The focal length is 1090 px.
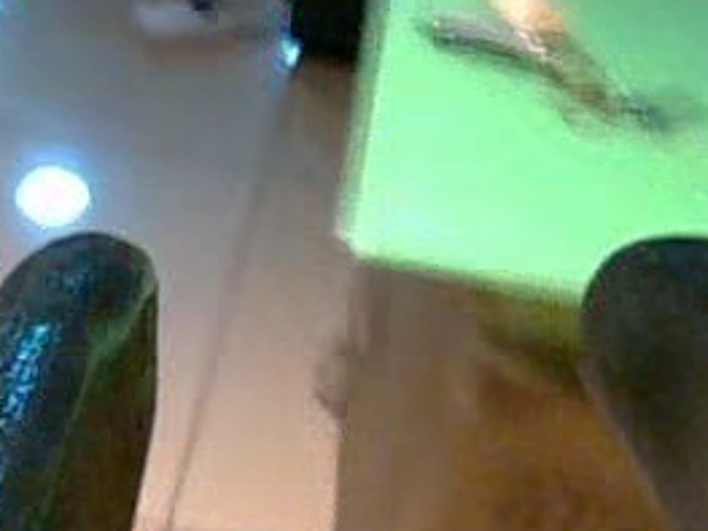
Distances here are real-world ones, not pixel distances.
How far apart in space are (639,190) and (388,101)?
0.12m

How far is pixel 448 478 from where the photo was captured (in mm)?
543

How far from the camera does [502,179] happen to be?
0.49 metres

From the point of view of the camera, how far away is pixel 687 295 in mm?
89

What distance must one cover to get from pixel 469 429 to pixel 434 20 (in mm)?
218

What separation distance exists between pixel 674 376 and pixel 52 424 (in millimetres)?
49

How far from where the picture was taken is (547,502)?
0.55 m

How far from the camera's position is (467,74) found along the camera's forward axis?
1.794 ft

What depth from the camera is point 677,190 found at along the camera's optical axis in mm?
504

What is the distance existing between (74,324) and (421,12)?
0.53m

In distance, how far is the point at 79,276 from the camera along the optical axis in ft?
0.29

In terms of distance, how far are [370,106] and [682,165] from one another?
15.0 centimetres

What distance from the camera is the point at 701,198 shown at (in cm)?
50.2

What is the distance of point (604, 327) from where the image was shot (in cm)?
10.5

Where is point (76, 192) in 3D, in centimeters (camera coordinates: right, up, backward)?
(-32.2, 8.4, -125.0)

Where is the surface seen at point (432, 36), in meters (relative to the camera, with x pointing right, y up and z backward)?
(0.041, 0.120, -0.568)

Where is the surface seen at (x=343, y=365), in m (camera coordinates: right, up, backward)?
(-0.012, -0.102, -1.129)
